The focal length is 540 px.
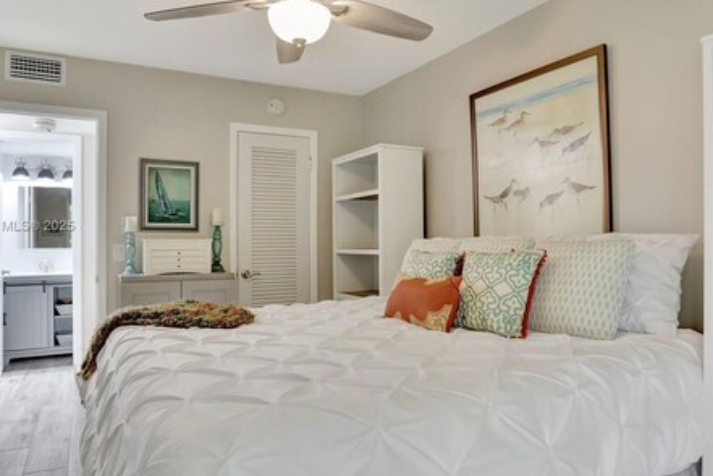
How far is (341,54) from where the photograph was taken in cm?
387

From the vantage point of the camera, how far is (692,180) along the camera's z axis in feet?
7.30

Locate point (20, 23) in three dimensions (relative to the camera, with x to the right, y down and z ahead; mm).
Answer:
(-2022, -1295, 3369)

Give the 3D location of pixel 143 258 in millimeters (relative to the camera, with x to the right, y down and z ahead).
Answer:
(-1599, 149, 4193)

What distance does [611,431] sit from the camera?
1542 millimetres

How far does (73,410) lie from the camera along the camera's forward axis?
3986mm

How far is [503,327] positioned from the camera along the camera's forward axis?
2173 mm

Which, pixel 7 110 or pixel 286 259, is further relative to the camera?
pixel 286 259

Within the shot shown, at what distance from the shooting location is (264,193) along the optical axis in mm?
4658

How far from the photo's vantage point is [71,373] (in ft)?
16.8

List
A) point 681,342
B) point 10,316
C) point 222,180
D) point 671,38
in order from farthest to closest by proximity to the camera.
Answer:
point 10,316 → point 222,180 → point 671,38 → point 681,342

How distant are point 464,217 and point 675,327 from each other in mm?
1788

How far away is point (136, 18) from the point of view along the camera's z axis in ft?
10.8

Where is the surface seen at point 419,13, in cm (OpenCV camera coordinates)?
(37, -131, 313)

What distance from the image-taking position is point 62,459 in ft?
10.1

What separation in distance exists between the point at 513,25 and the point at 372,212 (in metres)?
2.12

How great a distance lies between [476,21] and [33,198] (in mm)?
5052

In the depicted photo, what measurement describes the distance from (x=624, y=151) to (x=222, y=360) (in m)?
2.04

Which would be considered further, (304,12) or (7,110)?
(7,110)

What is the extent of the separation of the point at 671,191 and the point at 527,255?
0.71 metres

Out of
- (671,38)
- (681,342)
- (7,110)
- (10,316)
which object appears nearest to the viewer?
(681,342)

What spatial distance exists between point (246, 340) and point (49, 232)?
4975 millimetres

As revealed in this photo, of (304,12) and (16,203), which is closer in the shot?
(304,12)
